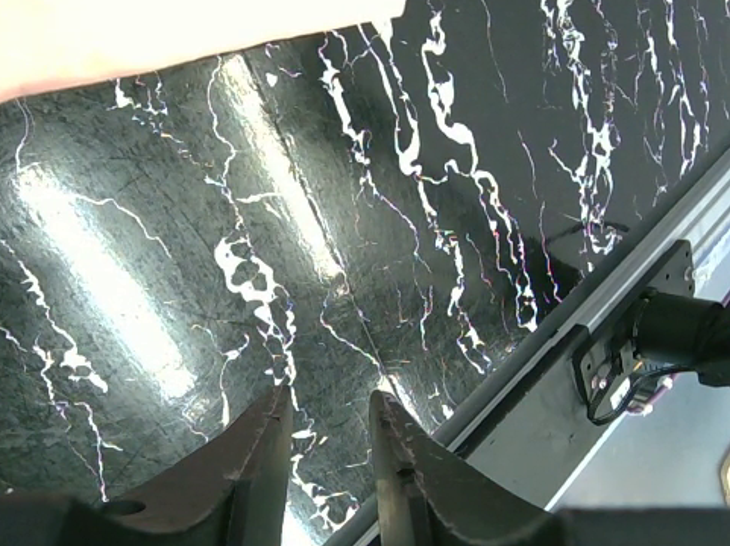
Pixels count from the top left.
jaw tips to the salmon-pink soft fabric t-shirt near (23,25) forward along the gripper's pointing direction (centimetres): 13.5
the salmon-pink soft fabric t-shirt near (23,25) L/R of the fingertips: left
